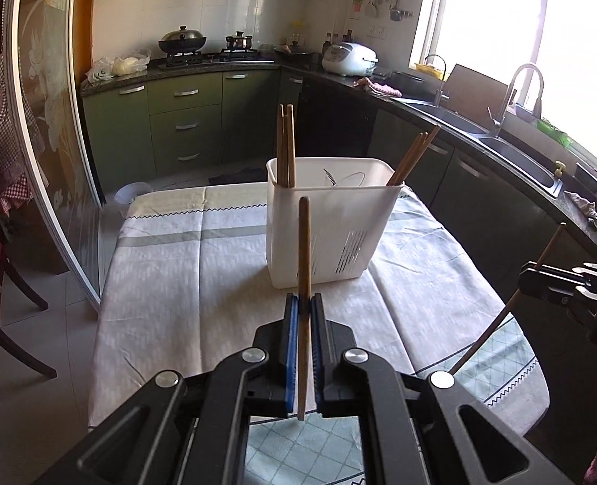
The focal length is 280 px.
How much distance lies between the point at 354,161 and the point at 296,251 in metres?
0.126

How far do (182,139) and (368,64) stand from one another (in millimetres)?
1237

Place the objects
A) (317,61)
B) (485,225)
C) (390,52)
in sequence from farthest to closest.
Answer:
(317,61) > (390,52) > (485,225)

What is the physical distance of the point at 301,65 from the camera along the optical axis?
1.513 metres

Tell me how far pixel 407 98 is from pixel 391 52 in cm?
58.9

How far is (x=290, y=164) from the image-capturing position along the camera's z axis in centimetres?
22.8

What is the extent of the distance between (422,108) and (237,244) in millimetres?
1209

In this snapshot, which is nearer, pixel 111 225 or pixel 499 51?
pixel 499 51

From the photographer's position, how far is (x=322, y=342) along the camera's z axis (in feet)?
0.290

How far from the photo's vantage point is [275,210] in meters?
0.270

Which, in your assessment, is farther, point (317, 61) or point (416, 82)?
point (317, 61)

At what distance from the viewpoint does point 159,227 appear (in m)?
0.415

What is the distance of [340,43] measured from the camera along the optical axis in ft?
4.327

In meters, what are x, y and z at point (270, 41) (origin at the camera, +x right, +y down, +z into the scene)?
(-0.240, -1.645, 1.814)

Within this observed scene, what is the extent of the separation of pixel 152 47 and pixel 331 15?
4.441 ft

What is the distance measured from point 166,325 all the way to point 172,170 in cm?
163.0

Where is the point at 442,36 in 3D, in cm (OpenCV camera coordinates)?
(87.2, -124.6, 114.9)

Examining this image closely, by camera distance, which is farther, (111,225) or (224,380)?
(111,225)

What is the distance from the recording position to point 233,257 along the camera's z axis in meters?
0.388

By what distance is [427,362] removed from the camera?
0.957ft

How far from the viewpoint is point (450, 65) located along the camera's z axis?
1.204 meters

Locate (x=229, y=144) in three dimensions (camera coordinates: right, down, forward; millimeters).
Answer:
(-475, -670, 1773)

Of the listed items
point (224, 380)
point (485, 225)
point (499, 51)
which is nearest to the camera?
point (224, 380)
